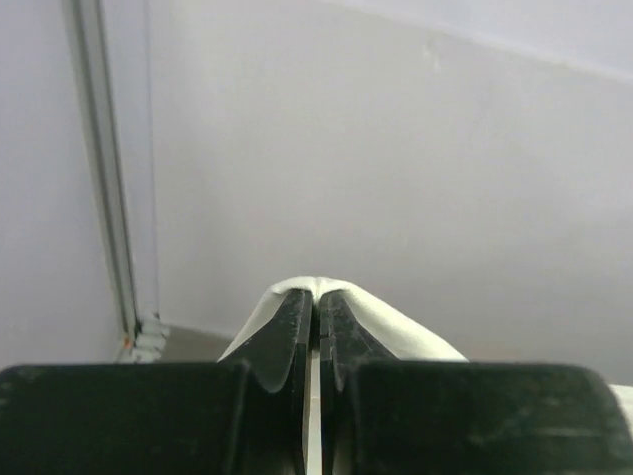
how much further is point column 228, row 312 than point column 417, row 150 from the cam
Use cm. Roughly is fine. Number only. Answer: 24
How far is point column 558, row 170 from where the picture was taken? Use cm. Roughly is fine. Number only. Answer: 54
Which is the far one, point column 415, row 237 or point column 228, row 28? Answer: point column 415, row 237
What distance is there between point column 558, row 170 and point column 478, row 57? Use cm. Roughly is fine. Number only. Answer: 19
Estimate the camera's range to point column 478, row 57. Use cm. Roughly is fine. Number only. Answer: 46
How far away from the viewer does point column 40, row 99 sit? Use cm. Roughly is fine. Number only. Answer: 43
